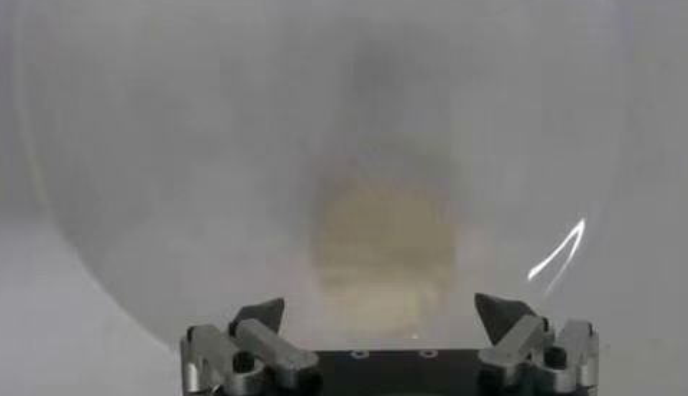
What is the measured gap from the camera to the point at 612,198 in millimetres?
307

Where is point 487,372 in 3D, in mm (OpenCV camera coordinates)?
(47, 57, 153)

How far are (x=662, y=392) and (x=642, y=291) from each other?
0.083 m

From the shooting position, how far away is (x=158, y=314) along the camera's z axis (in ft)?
0.799

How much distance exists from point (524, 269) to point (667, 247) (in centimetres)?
11.9

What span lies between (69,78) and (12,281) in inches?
4.01

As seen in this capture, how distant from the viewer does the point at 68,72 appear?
0.213 m

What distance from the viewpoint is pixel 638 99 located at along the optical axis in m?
0.303

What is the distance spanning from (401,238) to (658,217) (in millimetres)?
192

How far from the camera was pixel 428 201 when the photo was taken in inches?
10.76

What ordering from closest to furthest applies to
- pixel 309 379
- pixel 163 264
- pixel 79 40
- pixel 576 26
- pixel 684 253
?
pixel 309 379 < pixel 79 40 < pixel 163 264 < pixel 576 26 < pixel 684 253

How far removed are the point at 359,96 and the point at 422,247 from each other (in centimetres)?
9.4

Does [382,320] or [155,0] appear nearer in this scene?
[155,0]

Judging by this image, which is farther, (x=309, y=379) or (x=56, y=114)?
(x=56, y=114)

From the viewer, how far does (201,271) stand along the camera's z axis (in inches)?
9.72

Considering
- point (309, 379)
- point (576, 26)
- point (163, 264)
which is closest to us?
point (309, 379)

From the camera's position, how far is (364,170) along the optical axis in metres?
0.261

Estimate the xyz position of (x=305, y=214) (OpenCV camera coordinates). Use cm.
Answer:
(-2.1, 0.9, 25.6)

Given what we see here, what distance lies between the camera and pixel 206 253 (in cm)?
24.6

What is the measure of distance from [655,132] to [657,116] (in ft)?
0.035

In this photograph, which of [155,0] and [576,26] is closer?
[155,0]

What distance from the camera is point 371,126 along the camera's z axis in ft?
0.850

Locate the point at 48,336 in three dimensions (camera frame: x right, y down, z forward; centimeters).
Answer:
(-14.6, 6.8, 23.6)
